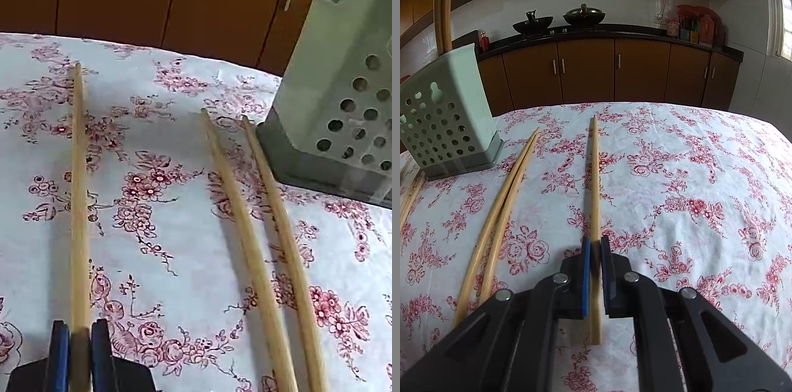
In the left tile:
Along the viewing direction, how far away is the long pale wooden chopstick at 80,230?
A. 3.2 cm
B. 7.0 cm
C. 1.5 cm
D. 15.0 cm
D
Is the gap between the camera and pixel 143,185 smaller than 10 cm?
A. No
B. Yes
A
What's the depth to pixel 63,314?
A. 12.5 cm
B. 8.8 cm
A
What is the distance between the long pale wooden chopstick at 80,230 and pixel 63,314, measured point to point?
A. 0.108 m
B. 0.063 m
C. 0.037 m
C
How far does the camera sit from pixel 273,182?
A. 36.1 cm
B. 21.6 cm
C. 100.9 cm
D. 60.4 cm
B
